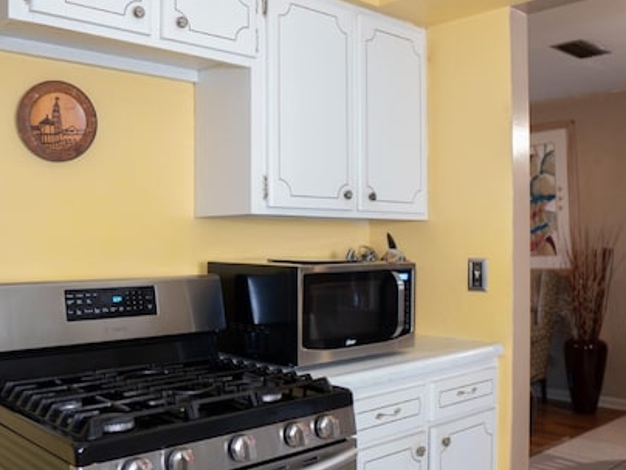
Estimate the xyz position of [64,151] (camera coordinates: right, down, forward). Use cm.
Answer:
(-71, -24, 199)

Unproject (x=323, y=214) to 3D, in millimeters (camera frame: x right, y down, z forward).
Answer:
(32, -67, 2391)

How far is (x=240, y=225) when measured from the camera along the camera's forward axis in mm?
2496

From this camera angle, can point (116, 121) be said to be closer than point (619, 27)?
Yes

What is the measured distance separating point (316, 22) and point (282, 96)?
302 mm

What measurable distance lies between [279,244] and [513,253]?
2.74ft

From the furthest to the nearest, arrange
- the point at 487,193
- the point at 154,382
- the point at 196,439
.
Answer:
the point at 487,193 → the point at 154,382 → the point at 196,439

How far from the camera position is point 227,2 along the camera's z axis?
2092 mm

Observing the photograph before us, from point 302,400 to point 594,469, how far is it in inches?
111

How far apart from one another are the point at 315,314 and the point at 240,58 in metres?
0.80

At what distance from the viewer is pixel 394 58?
8.60 feet

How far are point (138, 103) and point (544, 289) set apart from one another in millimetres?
3659

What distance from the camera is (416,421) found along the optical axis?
223 centimetres

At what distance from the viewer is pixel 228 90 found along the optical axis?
2243mm

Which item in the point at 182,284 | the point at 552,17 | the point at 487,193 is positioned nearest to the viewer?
the point at 182,284

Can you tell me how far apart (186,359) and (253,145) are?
2.24 ft

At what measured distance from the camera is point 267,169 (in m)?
2.20

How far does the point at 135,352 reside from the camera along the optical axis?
2026 mm

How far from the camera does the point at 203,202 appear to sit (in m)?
2.33

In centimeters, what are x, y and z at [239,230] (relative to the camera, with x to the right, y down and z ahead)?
(-26, -2, 249)

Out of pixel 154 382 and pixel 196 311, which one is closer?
pixel 154 382

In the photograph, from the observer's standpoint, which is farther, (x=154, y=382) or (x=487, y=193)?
(x=487, y=193)

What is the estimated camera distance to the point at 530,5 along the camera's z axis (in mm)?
2573
